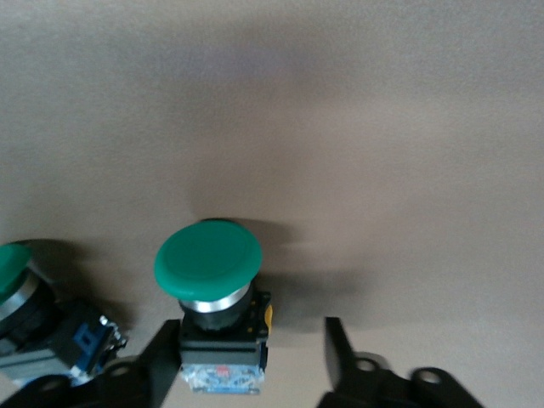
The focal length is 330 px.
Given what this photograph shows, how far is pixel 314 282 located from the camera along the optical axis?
14.9 centimetres

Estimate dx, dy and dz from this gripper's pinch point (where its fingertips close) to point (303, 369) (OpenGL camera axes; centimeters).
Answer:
(2.7, -2.9, -2.0)

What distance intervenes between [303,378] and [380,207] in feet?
0.391

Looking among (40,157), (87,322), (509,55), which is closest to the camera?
(509,55)

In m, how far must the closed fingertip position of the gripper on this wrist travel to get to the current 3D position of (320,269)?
0.050

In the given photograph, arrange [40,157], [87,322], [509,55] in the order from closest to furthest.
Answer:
1. [509,55]
2. [40,157]
3. [87,322]

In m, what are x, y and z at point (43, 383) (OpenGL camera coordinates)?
(-0.071, -0.054, -0.101)

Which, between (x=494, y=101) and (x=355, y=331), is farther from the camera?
(x=355, y=331)

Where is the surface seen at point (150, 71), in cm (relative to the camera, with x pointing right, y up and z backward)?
(-4.0, 4.3, -10.5)

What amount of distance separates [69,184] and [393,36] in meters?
0.127

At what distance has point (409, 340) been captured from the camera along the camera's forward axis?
0.168 m

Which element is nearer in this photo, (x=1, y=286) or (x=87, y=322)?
(x=1, y=286)

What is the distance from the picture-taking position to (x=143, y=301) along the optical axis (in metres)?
0.161

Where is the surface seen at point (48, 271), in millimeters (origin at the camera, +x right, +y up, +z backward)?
(-107, -30, -154)

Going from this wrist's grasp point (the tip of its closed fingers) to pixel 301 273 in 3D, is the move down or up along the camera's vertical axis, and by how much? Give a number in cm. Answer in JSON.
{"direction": "up", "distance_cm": 3.3}

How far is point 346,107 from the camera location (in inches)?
4.26

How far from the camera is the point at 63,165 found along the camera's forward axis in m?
0.123

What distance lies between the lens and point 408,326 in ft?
0.533

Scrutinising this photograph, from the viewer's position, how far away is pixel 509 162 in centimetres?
11.6

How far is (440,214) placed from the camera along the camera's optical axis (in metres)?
0.128

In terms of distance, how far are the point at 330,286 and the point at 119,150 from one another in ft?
0.343

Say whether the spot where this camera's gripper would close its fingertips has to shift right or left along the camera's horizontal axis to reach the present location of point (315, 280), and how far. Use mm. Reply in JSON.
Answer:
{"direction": "right", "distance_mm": 29}

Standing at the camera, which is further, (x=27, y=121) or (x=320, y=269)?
(x=320, y=269)

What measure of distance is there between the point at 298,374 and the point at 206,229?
0.370 feet

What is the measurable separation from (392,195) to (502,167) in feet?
0.128

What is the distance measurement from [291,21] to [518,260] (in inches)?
5.18

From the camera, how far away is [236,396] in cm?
20.2
